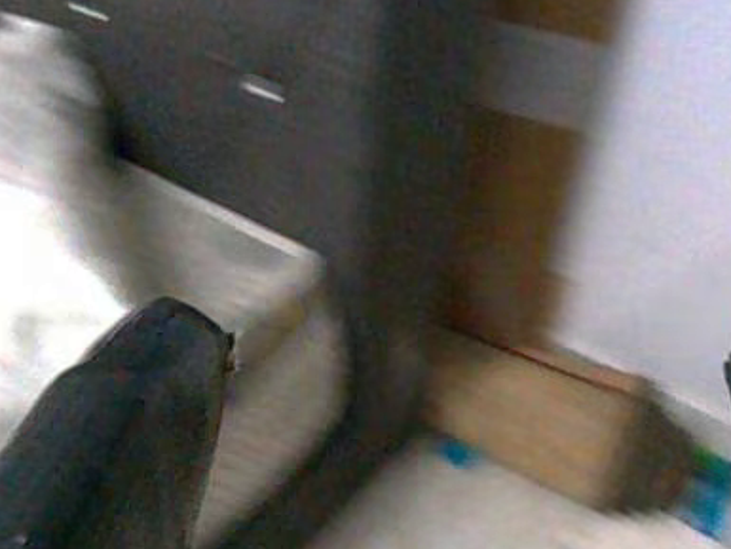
Question: i need the depth for point column 37, row 540
Answer: 5.7cm

Question: Point column 308, row 333 and point column 4, row 399: which of them is farther from the lens?
Answer: Point column 308, row 333

Question: Find the real distance, not the image one, between point column 278, row 447 and point column 40, row 287.
Answer: 34.7cm

